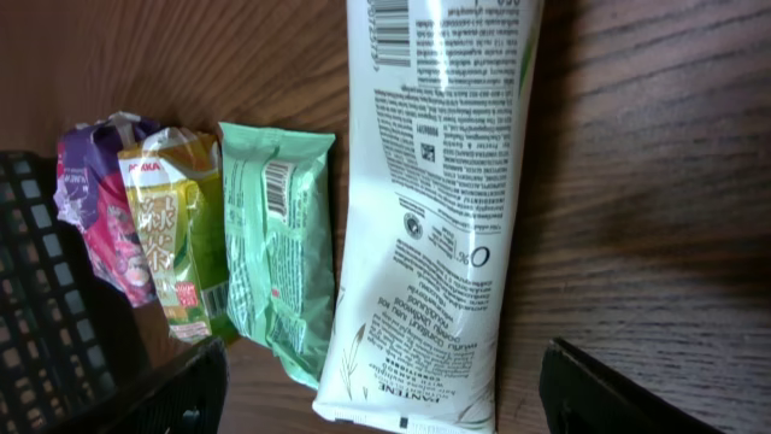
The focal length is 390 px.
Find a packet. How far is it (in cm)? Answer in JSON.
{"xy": [274, 158], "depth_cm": 18.3}
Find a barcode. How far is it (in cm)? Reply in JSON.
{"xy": [389, 37], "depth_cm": 8.8}
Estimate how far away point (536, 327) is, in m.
0.134
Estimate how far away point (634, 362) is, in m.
0.116
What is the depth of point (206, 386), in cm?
8.4
